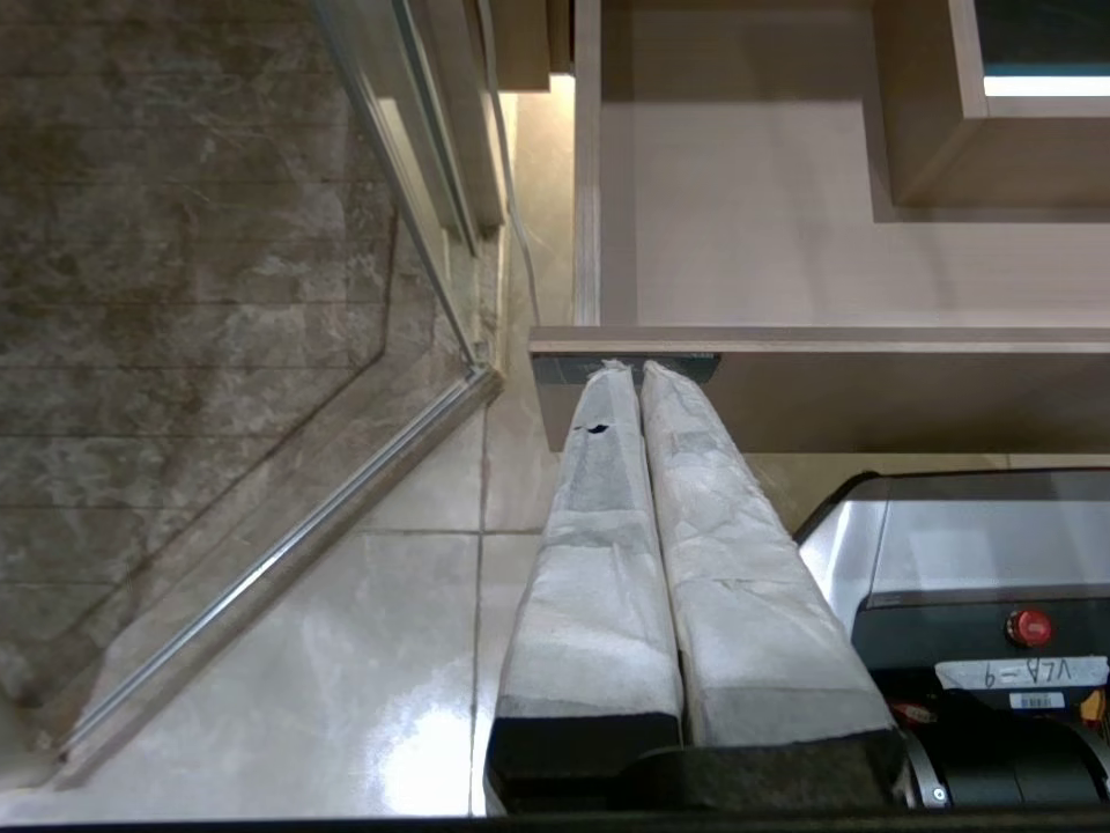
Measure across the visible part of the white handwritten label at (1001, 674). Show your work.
True size ≈ 11.7 cm
Endpoints: (938, 677), (1108, 670)
Apparent size = sqrt((1108 - 938)^2 + (677 - 670)^2) = 170 px
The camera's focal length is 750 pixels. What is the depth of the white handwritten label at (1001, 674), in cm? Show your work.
Depth = focal length * true size / apparent size = 750 * 11.7 / 170 = 51.6 cm
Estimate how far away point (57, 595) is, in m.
0.726
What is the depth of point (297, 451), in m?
0.765
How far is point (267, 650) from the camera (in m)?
0.726
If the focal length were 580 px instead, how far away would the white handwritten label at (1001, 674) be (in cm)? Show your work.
Depth = focal length * true size / apparent size = 580 * 11.7 / 170 = 39.9 cm
